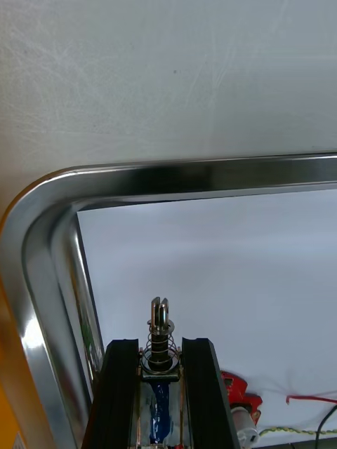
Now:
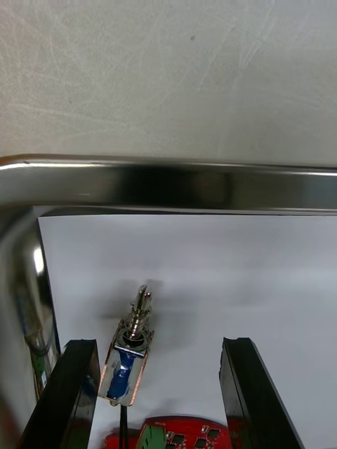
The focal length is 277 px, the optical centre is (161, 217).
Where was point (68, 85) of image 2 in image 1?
[91, 114]
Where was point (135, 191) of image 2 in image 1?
[145, 185]
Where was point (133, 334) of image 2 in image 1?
moved
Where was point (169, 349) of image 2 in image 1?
[182, 309]
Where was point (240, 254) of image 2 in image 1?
[230, 227]
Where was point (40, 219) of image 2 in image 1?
[78, 213]
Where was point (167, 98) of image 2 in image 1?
[162, 116]
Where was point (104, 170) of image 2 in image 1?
[123, 173]
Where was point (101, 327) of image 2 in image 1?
[128, 294]
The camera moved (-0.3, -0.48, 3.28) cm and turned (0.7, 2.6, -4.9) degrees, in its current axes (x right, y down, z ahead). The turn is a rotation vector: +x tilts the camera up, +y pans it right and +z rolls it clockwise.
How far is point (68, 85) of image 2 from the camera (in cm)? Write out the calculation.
In image 1: (91, 114)
Lens distortion: small
With the camera's turn undone = (91, 114) rotated by (-0.7, -2.6, 4.9) degrees = (87, 110)
Parallax in y = 110 - 85 = 25 px
Pixels from centre = 110 - 217 = -107 px
Depth = (focal length · move down - pixels from centre · move ahead) / parallax = (277 · (-0.48) - (-107) · 3.28) / 25 = (-132.96 - (-350.96)) / 25 = 218 / 25 = 8.7 cm
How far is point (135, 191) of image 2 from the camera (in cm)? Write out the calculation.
In image 1: (145, 185)
Lens distortion: small
With the camera's turn undone = (145, 185) rotated by (-0.7, -2.6, 4.9) degrees = (135, 187)
Parallax in y = 187 - 191 = -4 px, too small to triangulate
Depth by eye ≈ 6.4 cm
